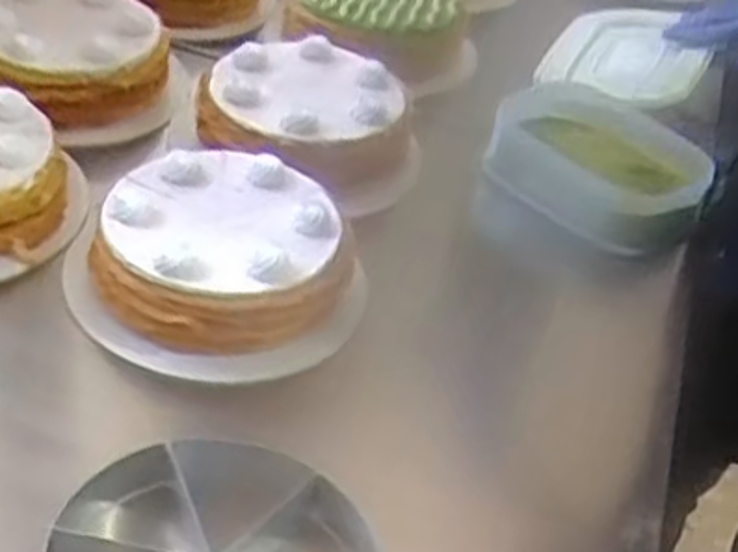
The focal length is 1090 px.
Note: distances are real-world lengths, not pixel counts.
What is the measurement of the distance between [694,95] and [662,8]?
162 millimetres

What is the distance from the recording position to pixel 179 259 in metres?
0.681

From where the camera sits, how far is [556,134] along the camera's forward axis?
0.920 metres

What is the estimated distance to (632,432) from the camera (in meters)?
0.945

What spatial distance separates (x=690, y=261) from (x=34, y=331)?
45.5 centimetres

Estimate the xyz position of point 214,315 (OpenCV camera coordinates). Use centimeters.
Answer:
(-9.7, 2.4, 68.0)

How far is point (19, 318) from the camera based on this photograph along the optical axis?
2.347ft

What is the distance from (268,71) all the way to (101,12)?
171 millimetres

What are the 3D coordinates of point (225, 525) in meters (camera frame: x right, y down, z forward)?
(-0.080, 0.138, 0.605)

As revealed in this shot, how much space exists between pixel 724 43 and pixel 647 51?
0.107 meters

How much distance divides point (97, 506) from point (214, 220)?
8.60 inches

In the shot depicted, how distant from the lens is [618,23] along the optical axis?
111.6 centimetres

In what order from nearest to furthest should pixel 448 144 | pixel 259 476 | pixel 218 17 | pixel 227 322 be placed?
1. pixel 259 476
2. pixel 227 322
3. pixel 448 144
4. pixel 218 17

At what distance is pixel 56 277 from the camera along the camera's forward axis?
752 millimetres

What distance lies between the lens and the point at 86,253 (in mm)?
738

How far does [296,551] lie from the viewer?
0.592 metres

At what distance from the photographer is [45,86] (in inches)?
34.48

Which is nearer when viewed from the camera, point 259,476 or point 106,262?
point 259,476

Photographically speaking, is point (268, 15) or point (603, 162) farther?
point (268, 15)

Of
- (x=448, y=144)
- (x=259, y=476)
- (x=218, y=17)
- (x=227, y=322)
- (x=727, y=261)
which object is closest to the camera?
(x=259, y=476)

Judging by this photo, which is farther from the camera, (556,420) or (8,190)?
(556,420)

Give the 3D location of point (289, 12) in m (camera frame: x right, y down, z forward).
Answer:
(-0.074, -0.244, 1.005)

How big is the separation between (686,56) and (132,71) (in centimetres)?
51.8
